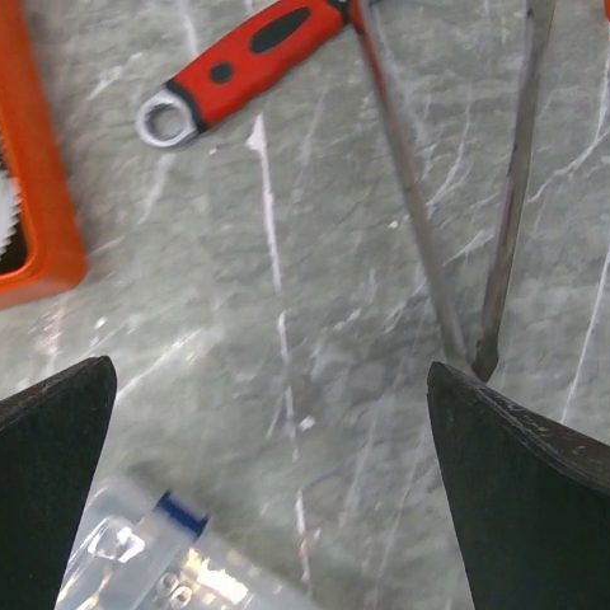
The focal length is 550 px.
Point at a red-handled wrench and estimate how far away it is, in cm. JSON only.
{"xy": [242, 66], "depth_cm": 29.8}
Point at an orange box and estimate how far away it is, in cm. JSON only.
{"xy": [51, 270], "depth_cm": 26.2}
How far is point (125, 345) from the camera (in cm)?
30.6
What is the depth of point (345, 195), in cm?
31.2
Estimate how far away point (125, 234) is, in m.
0.308
